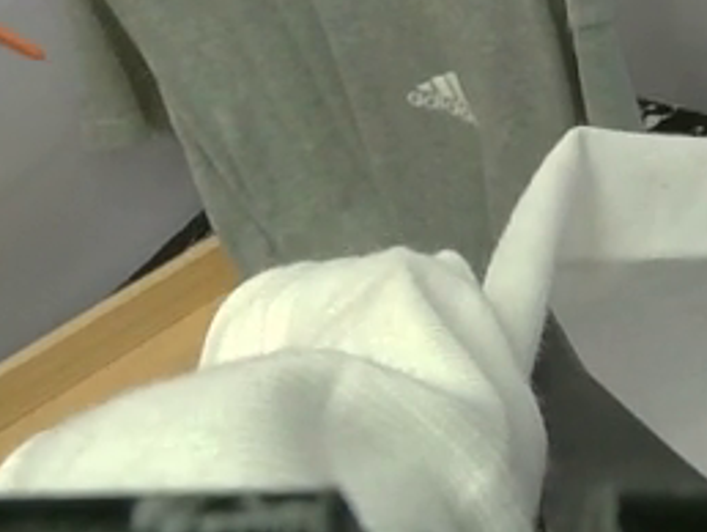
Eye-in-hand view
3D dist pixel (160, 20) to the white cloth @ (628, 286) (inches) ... 25.8
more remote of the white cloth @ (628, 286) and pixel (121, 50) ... pixel (121, 50)
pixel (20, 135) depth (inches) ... 36.9
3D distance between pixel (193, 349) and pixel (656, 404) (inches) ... 29.9
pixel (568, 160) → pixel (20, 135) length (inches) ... 33.6
